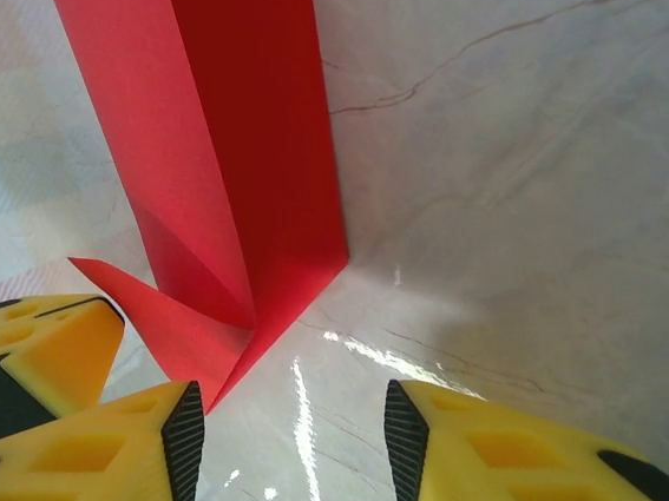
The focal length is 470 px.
How far is the red paper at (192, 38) beyond where the jaws currently end, along the gripper axis? (Unit: mm)
15
The gripper needs to line up with the red paper; what side-to-side move does that take? (Unit: mm) Positive means right.
-17
Which vertical adjustment, up or down in the camera picture, aims the jaws straight at the red paper?
up
